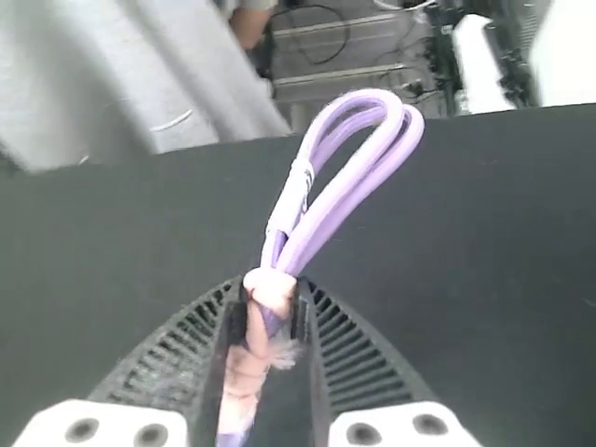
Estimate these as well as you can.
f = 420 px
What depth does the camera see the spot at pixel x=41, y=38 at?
44.9 centimetres
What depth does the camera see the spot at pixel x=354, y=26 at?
126.9 centimetres
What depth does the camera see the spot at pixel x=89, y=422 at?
7.3 centimetres
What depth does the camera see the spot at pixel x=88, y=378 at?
34.3 centimetres
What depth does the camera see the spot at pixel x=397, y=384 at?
8.9 centimetres
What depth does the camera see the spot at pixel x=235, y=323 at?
12.2 centimetres
